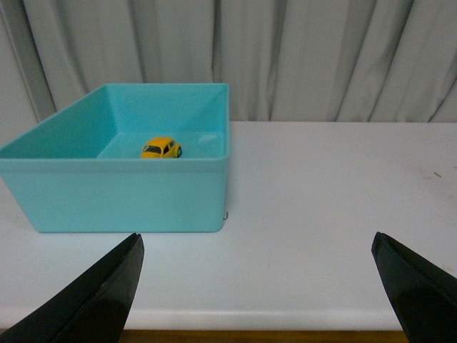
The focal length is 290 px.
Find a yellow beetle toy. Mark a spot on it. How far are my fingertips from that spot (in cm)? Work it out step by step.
Where the fingertips would meet: at (253, 235), depth ≈ 10.2 cm
Yellow beetle toy: at (162, 148), depth ≈ 48.7 cm
Ahead = object depth - fingertip depth = 48.7 - 10.2 = 38.5 cm
Right of the fingertips ≈ -12.1 cm
Down from the fingertips ≈ -6.8 cm
Total distance = sqrt(ahead^2 + right^2 + down^2) = sqrt(38.5^2 + (-12.1)^2 + (-6.8)^2) = 40.9 cm
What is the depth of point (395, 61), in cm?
57.4
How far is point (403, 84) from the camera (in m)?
0.59
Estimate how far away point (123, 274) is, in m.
0.08
